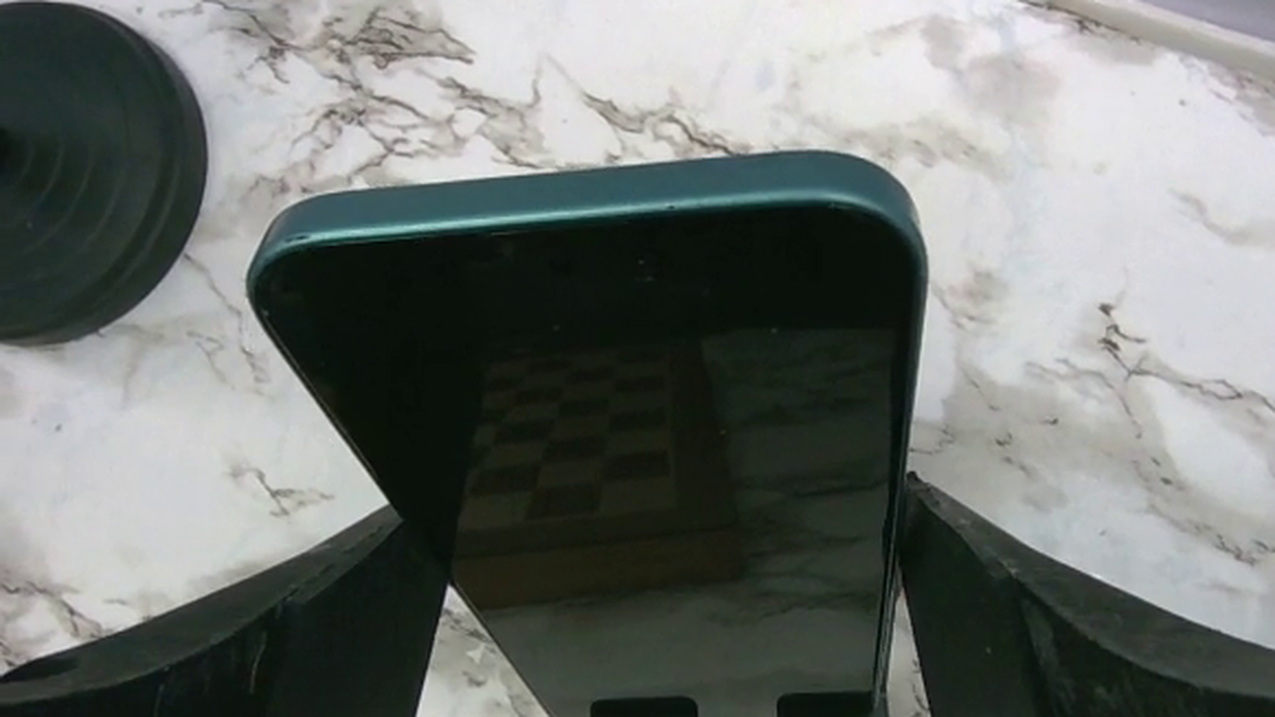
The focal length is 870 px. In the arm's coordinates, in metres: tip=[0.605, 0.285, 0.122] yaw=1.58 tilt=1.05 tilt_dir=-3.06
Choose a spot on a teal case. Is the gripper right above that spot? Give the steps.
Teal case: at (659, 408)
Spot straight below the gripper: (672, 504)
Error right in the image ≈ 0.006 m
Error up in the image ≈ 0.010 m
Image right, in the arm's axes = (cos(yaw), sin(yaw)) = (cos(1.58), sin(1.58)) = (-0.009, 1.000)
Image up, in the arm's axes = (-sin(yaw), cos(yaw)) = (-1.000, -0.009)
Move = error right * image right + error up * image up = 0.006 * (-0.009, 1.000) + 0.010 * (-1.000, -0.009) = (-0.010, 0.006) m
Goal = tip + move = (0.605, 0.285) + (-0.010, 0.006) = (0.595, 0.291) m
Length of the move = sqrt((-0.010)^2 + 0.006^2) = 0.012 m
Lined up (within 0.02 m)? 0.012 < 0.02, so yes
